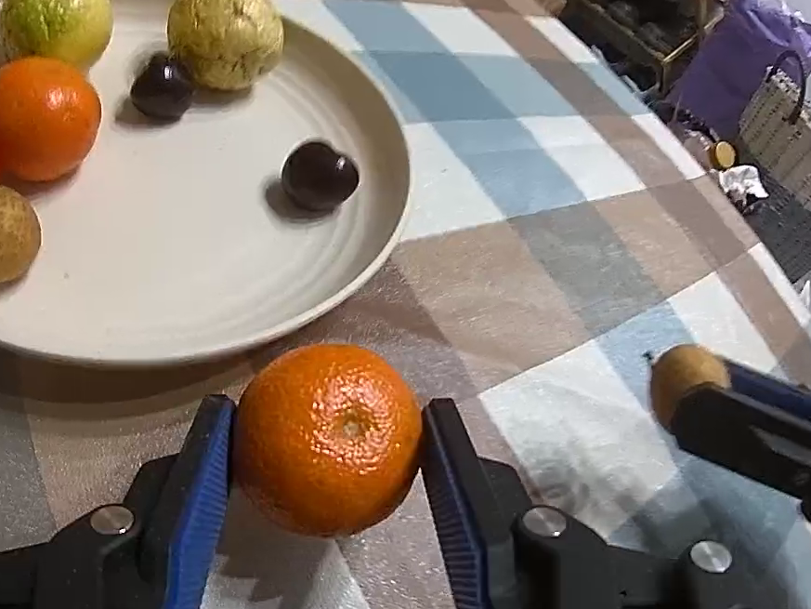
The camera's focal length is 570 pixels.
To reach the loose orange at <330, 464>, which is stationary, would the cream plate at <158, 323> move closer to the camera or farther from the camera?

Closer

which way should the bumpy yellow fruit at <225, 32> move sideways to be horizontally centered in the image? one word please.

Right

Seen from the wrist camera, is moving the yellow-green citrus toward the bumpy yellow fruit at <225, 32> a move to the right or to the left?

Right

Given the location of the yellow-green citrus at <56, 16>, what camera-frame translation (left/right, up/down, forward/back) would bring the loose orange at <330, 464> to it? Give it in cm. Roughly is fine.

10 cm left, 13 cm up, 7 cm forward

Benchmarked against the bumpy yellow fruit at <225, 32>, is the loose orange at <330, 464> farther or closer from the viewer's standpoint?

Closer

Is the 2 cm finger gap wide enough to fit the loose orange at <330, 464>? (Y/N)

N

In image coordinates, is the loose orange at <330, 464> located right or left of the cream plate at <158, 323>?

Right

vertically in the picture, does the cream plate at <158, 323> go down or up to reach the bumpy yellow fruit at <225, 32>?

Up

